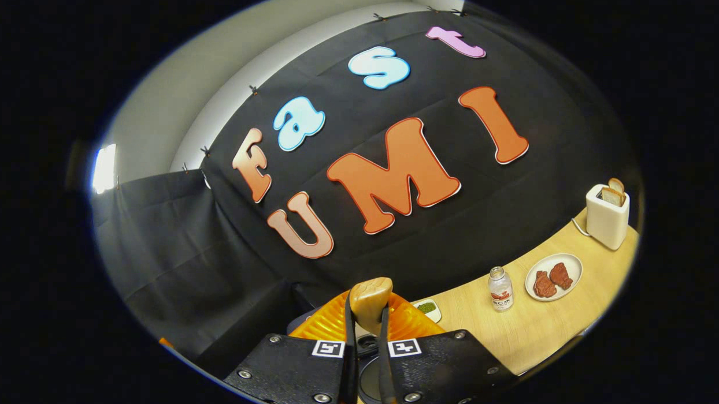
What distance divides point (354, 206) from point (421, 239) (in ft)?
0.80

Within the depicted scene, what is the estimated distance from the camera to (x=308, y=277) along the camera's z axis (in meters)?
0.79

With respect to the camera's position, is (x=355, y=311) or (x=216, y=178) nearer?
(x=355, y=311)

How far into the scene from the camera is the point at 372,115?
49.6cm

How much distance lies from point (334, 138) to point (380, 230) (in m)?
0.36

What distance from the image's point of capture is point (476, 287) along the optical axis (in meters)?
0.49

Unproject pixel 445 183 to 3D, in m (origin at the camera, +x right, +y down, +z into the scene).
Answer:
(0.245, -0.060, 0.486)

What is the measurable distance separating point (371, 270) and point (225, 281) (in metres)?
0.63

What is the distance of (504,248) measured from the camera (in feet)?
1.56

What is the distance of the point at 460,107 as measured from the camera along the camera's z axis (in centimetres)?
41.6

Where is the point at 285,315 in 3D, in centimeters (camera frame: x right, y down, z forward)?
(-34.0, 57.8, 64.6)

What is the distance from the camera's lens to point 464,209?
1.611ft

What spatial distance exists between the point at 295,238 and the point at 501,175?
2.561 feet

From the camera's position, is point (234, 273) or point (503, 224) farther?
point (234, 273)

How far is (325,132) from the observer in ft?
1.81

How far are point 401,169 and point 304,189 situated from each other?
33.4 centimetres

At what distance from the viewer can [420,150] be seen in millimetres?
481

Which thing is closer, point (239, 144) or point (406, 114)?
point (406, 114)

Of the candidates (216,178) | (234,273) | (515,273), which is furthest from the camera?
(216,178)

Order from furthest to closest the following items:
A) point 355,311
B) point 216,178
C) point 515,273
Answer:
point 216,178 > point 515,273 > point 355,311

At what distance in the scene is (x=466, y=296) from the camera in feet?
1.58

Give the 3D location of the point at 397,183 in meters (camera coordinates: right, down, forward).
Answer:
(0.109, -0.060, 0.525)

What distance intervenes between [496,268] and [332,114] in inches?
26.72
